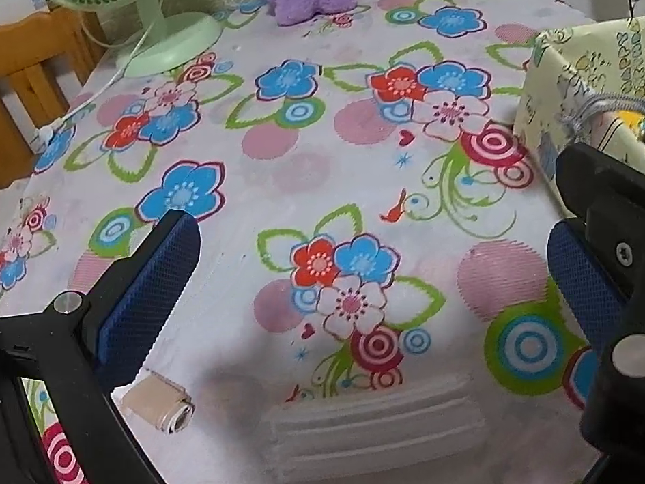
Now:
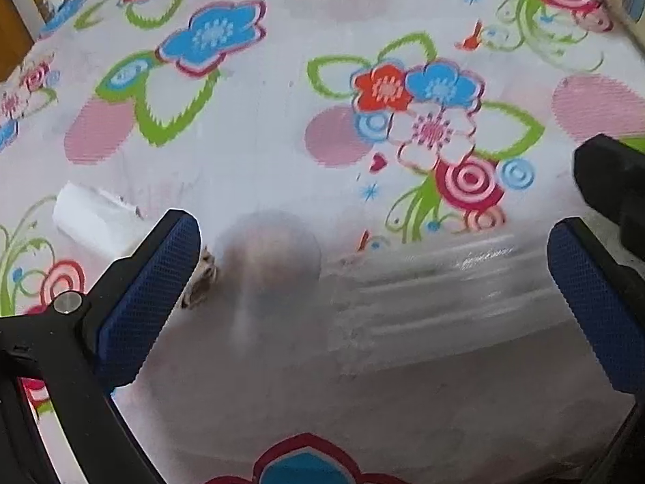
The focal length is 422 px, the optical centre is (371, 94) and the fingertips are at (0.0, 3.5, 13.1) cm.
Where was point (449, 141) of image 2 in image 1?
[364, 313]
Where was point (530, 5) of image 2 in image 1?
[455, 166]
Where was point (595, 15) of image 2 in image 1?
[517, 168]
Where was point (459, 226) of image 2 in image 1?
[365, 383]
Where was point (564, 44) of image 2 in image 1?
[480, 207]
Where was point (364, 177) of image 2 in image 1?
[297, 342]
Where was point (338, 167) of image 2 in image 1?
[278, 333]
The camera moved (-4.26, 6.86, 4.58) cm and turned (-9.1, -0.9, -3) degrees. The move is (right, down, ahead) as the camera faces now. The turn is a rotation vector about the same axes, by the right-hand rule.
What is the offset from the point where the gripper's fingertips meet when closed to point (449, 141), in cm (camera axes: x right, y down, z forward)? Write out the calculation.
Same point in image 1: (364, 313)
Lens distortion: too large to triangulate
Estimated depth ≈ 19.4 cm
Right of the camera = (x - centre x) × depth / focal length = (449 - 371) × 19.4 / 422 = 3.6 cm
Down from the camera = (y - centre y) × depth / focal length = (141 - 94) × 19.4 / 422 = 2.2 cm
Offset = (right, down, depth) - fingertips = (3.6, 2.2, 19.4) - (0.0, 3.5, 13.1) = (3.6, -1.3, 6.3) cm
If I closed now, would that point be between the fingertips? no
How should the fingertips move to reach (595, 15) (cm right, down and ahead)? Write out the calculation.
Same point in image 1: (517, 168)
Lens distortion: too large to triangulate
Estimated depth ≈ 26.0 cm
Right of the camera ≈ 15.6 cm
Down from the camera ≈ -5.5 cm
Offset = (right, down, depth) - fingertips = (15.6, -5.5, 26.0) - (0.0, 3.5, 13.1) = (15.6, -9.0, 12.9) cm
If I closed now, would that point be between the fingertips? no
